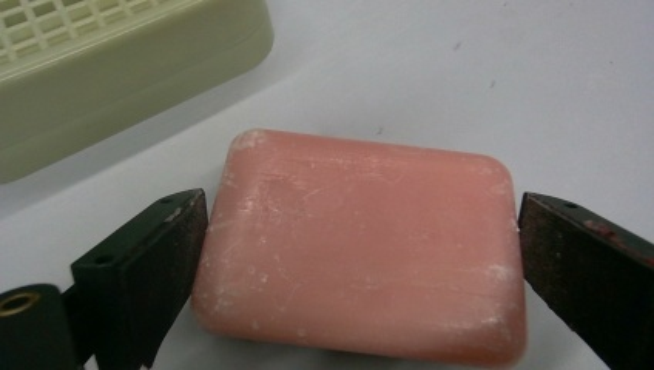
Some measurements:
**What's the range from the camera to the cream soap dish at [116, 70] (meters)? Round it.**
Approximately 0.10 m.

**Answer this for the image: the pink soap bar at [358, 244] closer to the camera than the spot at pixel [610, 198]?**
Yes.

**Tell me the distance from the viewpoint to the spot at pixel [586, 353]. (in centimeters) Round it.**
It's about 10 cm away.

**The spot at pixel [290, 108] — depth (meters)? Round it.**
Approximately 0.13 m.

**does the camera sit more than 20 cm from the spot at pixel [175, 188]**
No.

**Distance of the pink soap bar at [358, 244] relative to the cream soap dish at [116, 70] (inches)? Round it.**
Estimated: 4 in.

